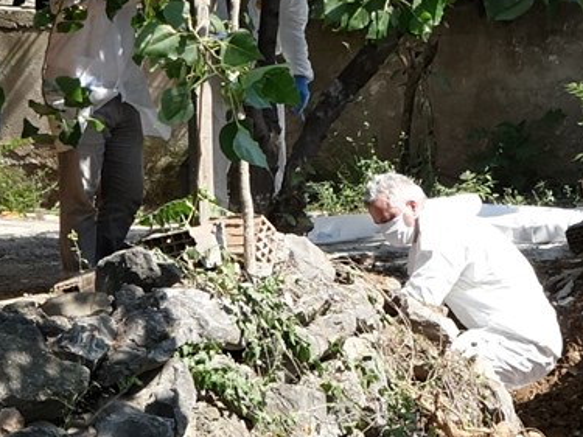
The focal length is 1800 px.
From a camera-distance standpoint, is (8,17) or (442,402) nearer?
(442,402)

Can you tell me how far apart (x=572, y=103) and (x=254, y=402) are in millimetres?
9010

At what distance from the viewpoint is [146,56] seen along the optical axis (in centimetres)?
457

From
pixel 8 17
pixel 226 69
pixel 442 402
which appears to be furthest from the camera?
pixel 8 17

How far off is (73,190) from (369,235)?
3403mm

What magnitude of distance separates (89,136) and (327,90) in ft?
6.75

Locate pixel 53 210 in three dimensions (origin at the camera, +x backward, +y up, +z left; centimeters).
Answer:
(-1272, 5, 166)

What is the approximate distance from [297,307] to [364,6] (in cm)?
205

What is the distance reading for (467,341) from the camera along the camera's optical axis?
7.84 m

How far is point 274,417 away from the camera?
5979mm

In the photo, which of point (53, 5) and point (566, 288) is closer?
point (53, 5)

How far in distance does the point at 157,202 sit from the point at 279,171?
3957 millimetres

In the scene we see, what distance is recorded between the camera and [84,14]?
19.9ft

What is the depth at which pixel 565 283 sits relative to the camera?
975 centimetres

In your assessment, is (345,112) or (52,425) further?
(345,112)

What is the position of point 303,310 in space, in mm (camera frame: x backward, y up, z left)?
(-6561, -334, -46)

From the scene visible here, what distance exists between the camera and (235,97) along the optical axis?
4.49 meters

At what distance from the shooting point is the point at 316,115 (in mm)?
9353

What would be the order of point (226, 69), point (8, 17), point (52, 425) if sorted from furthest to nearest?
point (8, 17) → point (52, 425) → point (226, 69)

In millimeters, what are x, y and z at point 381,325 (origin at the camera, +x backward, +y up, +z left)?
(-7220, -430, -362)

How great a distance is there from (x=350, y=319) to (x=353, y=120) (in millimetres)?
7814

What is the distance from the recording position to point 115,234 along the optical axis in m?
7.87

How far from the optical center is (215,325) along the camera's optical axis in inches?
236
